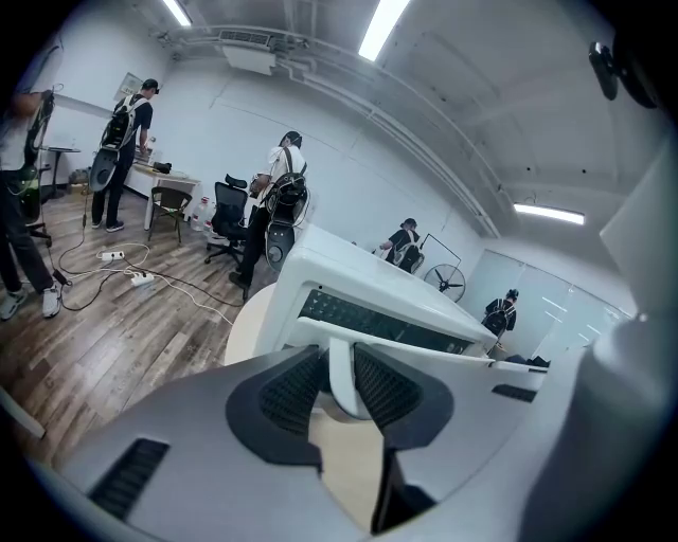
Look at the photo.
Input: camera to pixel (412, 227) longer than camera to pixel (317, 271)?
A: No
B: Yes
Output: B
Input: What distance separates pixel (424, 209) from the camera?
A: 5.11 meters
B: 2.78 meters
C: 9.40 meters
Output: B
Input: Depth to pixel (342, 204), please.
A: 17.93 meters
B: 9.36 meters
C: 2.55 meters
D: 4.89 meters
Output: C
Input: Please report the distance between the lens and pixel (376, 152).
A: 0.84 meters
B: 3.91 meters
C: 2.34 meters
D: 1.40 meters
Output: C
